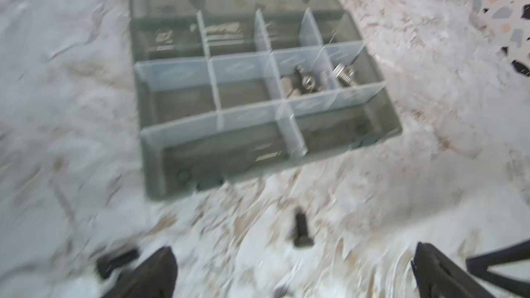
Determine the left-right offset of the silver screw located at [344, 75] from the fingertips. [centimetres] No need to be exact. Just about 7 centimetres right.
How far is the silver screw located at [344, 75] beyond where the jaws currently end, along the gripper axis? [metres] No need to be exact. It's 0.28 metres.
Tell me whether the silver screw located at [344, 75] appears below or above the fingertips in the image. The silver screw located at [344, 75] appears above the fingertips in the image.
